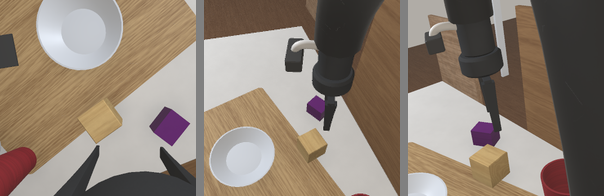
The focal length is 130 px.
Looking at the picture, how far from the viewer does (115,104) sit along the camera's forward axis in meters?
0.254

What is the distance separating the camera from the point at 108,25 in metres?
0.241

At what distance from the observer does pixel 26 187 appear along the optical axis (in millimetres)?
301

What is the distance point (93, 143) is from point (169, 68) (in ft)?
0.690

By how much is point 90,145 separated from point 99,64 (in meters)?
0.158

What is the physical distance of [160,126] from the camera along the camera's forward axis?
202mm

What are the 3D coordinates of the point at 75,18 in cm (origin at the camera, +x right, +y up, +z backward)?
(-3.8, 14.9, -25.6)

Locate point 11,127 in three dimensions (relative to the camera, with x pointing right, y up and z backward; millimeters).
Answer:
(-163, -57, -299)

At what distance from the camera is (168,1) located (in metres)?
0.222

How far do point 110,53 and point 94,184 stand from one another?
10.19 inches

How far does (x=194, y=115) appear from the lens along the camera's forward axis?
8.80 inches

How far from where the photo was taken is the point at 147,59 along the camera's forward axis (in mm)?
236

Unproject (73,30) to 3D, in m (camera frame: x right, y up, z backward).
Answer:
(-0.042, 0.126, -0.258)

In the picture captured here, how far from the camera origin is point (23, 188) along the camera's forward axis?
0.994 ft

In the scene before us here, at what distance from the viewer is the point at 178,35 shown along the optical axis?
0.221 metres
